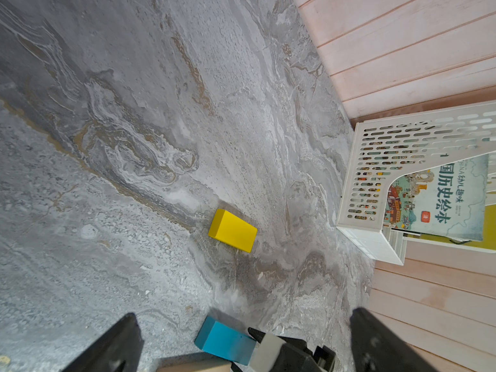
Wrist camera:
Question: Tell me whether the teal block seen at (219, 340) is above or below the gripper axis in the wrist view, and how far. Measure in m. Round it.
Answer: Down by 0.15 m.

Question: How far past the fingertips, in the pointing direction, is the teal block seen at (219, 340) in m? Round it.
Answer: About 0.08 m.

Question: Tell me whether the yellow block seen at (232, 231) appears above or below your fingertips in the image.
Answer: Above.

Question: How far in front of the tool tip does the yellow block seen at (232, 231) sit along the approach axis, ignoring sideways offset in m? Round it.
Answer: About 0.14 m.

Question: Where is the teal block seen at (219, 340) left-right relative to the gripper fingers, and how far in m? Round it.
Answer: Left by 0.03 m.

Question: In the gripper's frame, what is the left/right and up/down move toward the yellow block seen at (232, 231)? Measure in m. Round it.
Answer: Left by 0.01 m; down by 0.05 m.

